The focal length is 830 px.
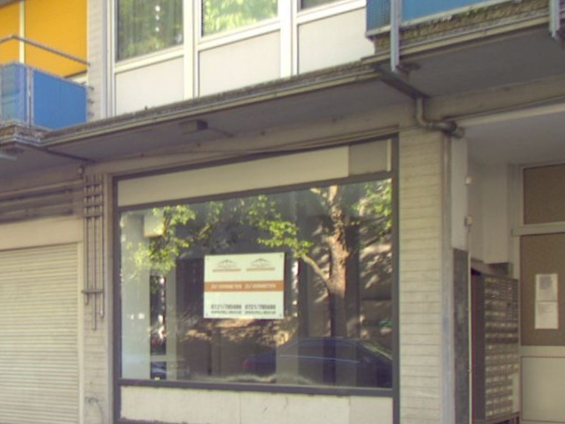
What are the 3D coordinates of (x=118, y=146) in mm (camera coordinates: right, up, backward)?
(-1900, 761, -9743)

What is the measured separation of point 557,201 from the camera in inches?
412

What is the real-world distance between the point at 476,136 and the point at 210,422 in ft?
13.1

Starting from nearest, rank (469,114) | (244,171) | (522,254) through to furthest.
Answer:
(469,114), (244,171), (522,254)

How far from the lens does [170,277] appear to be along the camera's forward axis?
1198cm

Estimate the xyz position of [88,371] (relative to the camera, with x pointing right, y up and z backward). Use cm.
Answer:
(-238, -193, -1017)

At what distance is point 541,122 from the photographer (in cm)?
883

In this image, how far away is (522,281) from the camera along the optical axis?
34.2 ft

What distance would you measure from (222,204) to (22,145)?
96.9 inches

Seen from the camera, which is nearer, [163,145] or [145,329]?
[163,145]

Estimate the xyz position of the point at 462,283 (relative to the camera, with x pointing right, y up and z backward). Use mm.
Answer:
(1661, -692, -8649)

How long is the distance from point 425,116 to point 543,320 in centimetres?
318

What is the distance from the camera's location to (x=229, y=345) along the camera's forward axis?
20485 millimetres

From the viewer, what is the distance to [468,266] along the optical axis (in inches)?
346

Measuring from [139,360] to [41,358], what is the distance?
139cm

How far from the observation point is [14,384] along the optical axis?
35.7 ft

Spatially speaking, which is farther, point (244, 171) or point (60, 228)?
point (60, 228)

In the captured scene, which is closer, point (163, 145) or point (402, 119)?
point (402, 119)

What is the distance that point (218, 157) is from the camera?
9.76 m

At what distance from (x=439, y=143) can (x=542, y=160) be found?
2512 millimetres

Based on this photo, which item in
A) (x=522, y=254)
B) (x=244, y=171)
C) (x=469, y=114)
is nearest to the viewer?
(x=469, y=114)

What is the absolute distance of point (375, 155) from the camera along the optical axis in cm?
893

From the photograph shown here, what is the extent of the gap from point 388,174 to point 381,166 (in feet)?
0.40
